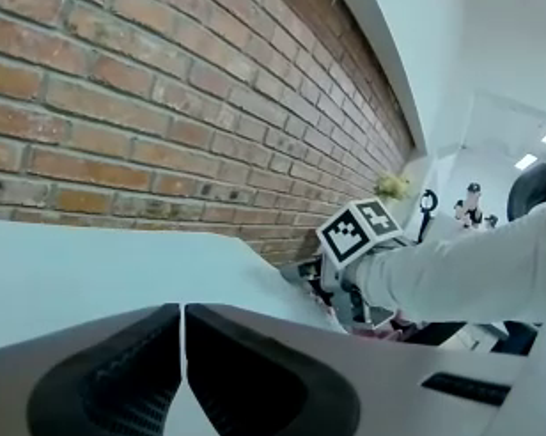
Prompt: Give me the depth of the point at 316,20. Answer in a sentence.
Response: The range from the camera to the point at 316,20 is 65.7 cm.

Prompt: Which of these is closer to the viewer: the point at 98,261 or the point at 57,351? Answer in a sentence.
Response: Out of the point at 98,261 and the point at 57,351, closest to the camera is the point at 57,351.

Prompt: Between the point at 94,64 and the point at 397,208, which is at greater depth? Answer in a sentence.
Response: Of the point at 94,64 and the point at 397,208, the more distant from the viewpoint is the point at 397,208.

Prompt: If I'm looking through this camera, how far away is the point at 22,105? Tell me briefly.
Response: The point at 22,105 is at a depth of 24.5 cm.

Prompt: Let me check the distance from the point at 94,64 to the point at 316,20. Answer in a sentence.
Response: From the point at 94,64 to the point at 316,20 it is 62.5 cm.

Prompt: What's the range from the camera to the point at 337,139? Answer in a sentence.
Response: The z-distance from the camera to the point at 337,139 is 104.8 cm.

